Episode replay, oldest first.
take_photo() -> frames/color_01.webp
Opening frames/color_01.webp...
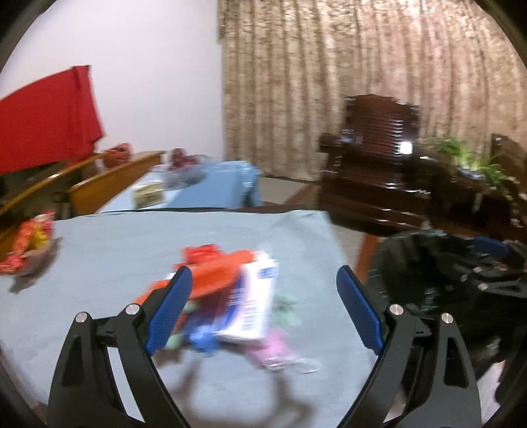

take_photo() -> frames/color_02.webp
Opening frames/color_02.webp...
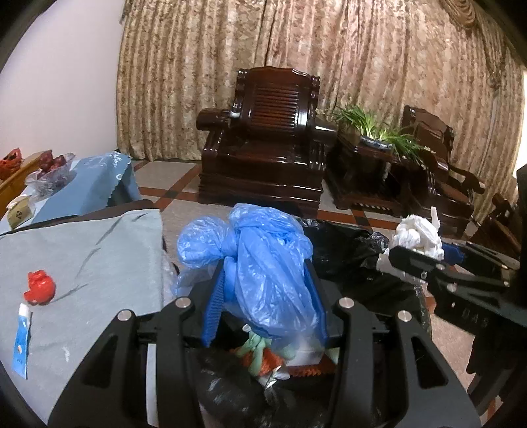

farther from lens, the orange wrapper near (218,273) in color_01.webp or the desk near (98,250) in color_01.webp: the desk
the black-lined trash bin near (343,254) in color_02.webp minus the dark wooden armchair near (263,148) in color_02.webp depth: -1.04 m
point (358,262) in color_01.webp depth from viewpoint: 1.03 m
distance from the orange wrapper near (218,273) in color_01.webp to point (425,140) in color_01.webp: 2.00 m
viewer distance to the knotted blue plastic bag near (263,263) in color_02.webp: 0.10 m
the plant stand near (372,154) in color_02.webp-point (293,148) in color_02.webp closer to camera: the plant stand near (372,154) in color_02.webp
